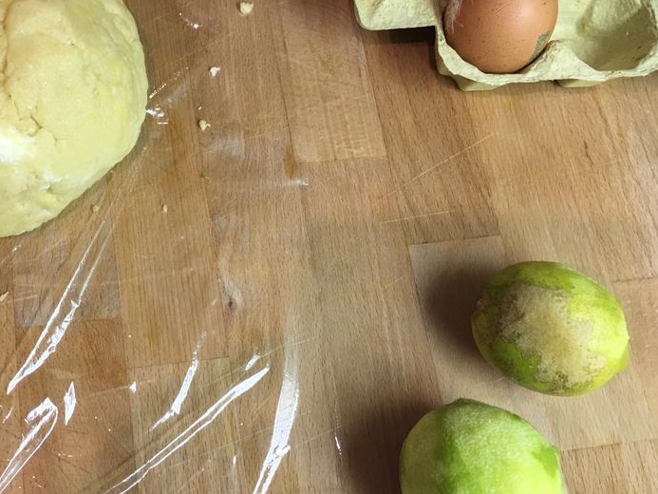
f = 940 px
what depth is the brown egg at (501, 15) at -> Looks like 366 millimetres.
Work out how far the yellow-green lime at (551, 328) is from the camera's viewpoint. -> Close to 338 millimetres.
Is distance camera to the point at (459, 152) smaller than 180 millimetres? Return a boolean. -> False
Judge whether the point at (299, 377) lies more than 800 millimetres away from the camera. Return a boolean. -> False
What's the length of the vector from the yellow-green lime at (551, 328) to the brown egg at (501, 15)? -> They're about 122 millimetres apart.
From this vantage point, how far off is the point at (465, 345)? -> It's roughly 378 millimetres from the lens.
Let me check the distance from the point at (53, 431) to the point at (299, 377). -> It's about 99 millimetres.
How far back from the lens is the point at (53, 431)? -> 364 millimetres.
